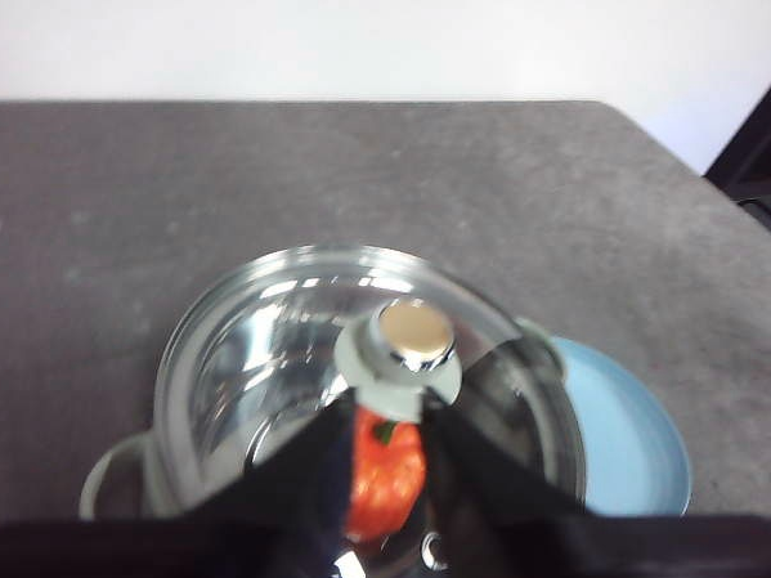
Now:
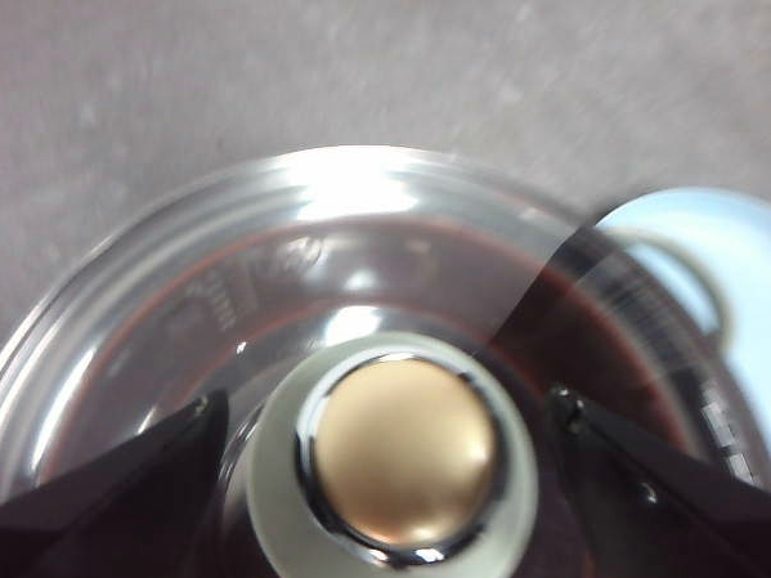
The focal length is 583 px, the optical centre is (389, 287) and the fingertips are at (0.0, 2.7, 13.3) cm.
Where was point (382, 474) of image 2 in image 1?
[410, 332]
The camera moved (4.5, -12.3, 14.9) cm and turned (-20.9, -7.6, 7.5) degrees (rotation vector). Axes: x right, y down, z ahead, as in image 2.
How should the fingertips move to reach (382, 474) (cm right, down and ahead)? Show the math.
Match in image 1: (410, 332)
Lens distortion: small
Without the rotation = (410, 332) rotated by (20.9, 7.6, -7.5) degrees = (483, 105)
Parallax in y = 105 - 474 = -369 px
Pixels from centre = 105 - 287 = -182 px
Depth = (focal length × move down - pixels from centre × move ahead) / parallax = (583 × (-12.3) - (-182) × 14.9) / (-369) = (-7170.9 - (-2711.8)) / (-369) = -4459.1 / (-369) = 12.1 cm
Right of the camera = (x - centre x) × depth / focal length = (382 - 389) × 12.1 / 583 = -0.1 cm
Down from the camera = (y - centre y) × depth / focal length = (474 - 287) × 12.1 / 583 = 3.9 cm
Offset = (right, down, depth) - fingertips = (-0.1, 3.9, 12.1) - (0.0, 2.7, 13.3) = (-0.1, 1.2, -1.2) cm
Between the fingers? yes
